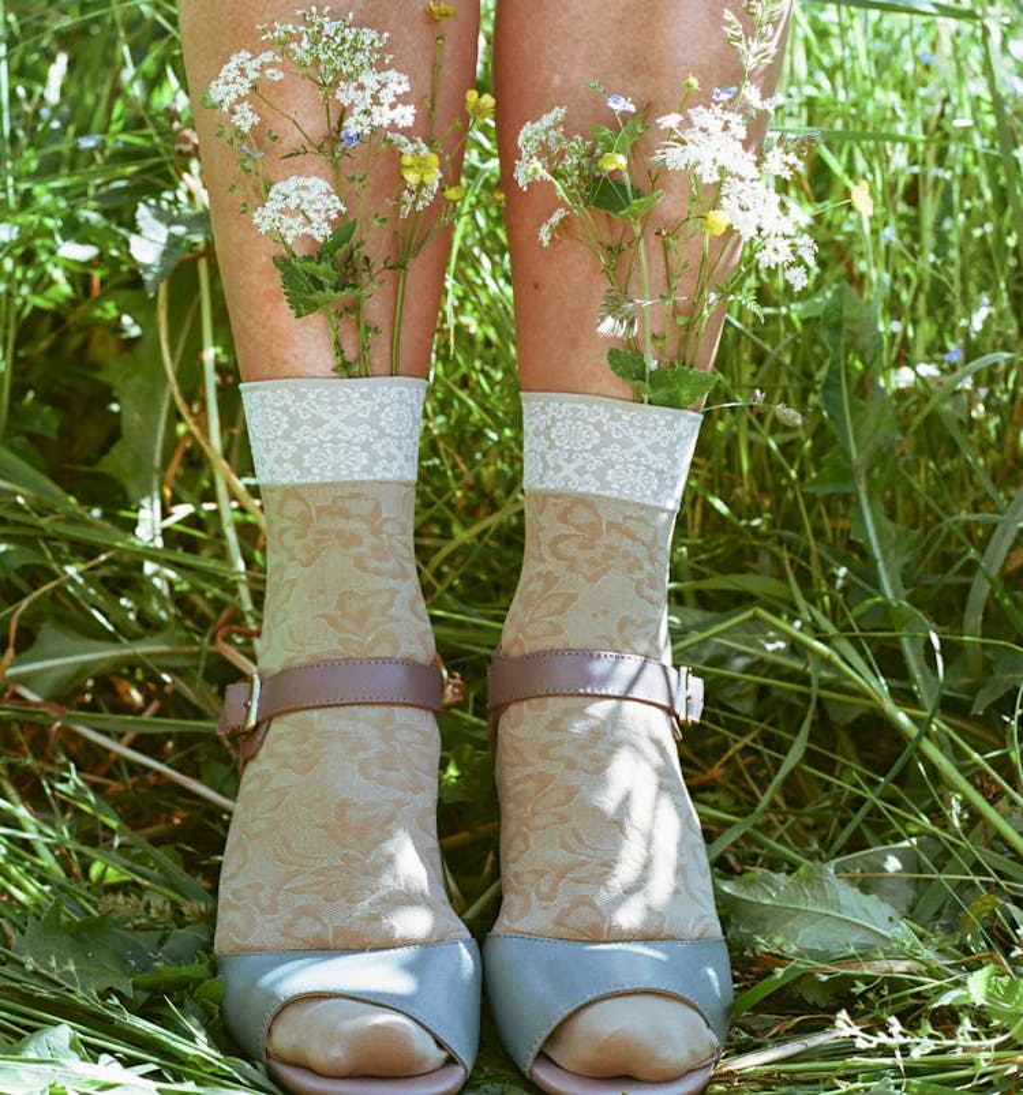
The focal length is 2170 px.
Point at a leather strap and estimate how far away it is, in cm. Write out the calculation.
Pixel: (323, 693)
Edges: (220, 715), (441, 671)
Span in the image = sqrt((441 - 220)^2 + (715 - 671)^2) = 225 px
Physical span ≈ 8.6 cm
Depth = focal length * physical span / span in the image = 2170 * 8.6 / 225 = 82.9 cm
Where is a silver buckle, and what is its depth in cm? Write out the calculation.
Pixel: (688, 701)
Edges: (679, 741), (688, 667)
Span in the image = sqrt((688 - 679)^2 + (741 - 667)^2) = 75 px
Physical span ≈ 2.9 cm
Depth = focal length * physical span / span in the image = 2170 * 2.9 / 75 = 83.9 cm
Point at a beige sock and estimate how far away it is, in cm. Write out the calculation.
Pixel: (341, 760)
Edges: (336, 383), (341, 1071)
Span in the image = sqrt((341 - 336)^2 + (1071 - 383)^2) = 688 px
Physical span ≈ 26.0 cm
Depth = focal length * physical span / span in the image = 2170 * 26.0 / 688 = 82.0 cm
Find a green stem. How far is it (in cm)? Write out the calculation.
Pixel: (216, 432)
Edges: (199, 258), (246, 615)
Span in the image = sqrt((246 - 199)^2 + (615 - 258)^2) = 360 px
Physical span ≈ 17.2 cm
Depth = focal length * physical span / span in the image = 2170 * 17.2 / 360 = 103.7 cm
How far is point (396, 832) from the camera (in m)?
0.81
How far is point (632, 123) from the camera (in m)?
0.80
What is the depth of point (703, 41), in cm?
80.9
